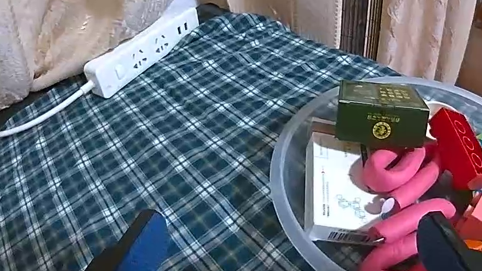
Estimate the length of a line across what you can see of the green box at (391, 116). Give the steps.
True span ≈ 6.5 cm
Opposite edges: (336, 112), (428, 119)
Span in the image = √((428 - 336)² + (119 - 112)²) = 92 px
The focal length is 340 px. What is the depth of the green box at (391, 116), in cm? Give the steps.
Distance = focal length × true span / span in the image = 340 × 6.5 / 92 = 24.0 cm
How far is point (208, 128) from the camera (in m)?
0.325
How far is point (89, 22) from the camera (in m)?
0.383
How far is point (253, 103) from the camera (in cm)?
34.9
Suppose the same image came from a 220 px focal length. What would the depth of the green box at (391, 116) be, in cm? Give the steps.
Distance = focal length × true span / span in the image = 220 × 6.5 / 92 = 15.5 cm
